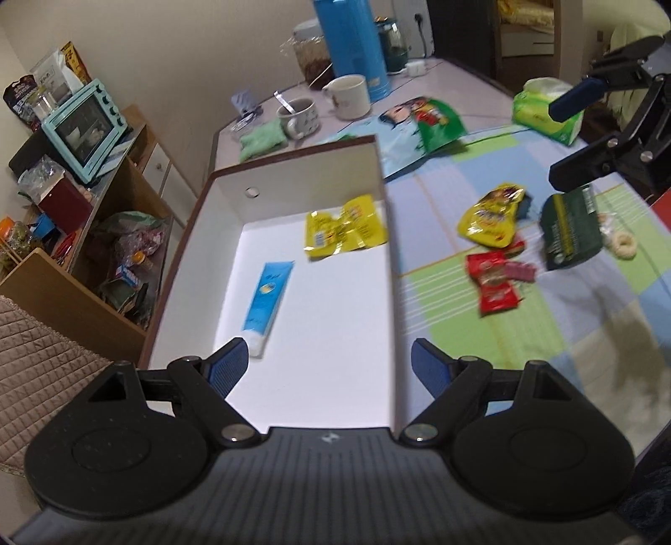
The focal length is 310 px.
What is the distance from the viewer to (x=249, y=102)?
0.764 m

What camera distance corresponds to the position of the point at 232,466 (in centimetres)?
4.7

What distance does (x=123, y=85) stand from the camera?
37.54 inches

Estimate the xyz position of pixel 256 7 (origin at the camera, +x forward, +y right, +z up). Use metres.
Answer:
(0.906, -0.294, 1.044)

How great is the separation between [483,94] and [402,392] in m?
0.687

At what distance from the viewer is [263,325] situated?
365mm

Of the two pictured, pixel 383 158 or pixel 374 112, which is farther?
pixel 374 112

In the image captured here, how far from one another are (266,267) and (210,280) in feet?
0.270

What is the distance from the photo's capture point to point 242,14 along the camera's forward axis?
91.3cm

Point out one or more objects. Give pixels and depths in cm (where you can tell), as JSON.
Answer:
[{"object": "blue thermos", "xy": [352, 46], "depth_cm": 55.8}, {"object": "green tissue pack", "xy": [545, 111]}, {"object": "yellow snack packet", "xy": [491, 220], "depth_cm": 36.8}, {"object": "brown box", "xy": [293, 176], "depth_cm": 42.9}, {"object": "dark green packet", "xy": [568, 228], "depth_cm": 30.2}, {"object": "blue tube", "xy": [266, 299], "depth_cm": 38.9}]

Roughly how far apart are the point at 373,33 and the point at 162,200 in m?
1.018

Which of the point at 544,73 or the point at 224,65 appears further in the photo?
the point at 544,73

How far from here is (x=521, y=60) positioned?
222.2 cm

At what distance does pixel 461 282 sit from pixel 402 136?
0.264 metres

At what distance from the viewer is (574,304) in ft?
0.940

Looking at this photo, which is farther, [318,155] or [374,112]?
[374,112]

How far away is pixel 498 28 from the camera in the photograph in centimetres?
193.2

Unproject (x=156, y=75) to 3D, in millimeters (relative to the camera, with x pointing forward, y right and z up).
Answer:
(986, -734, 812)
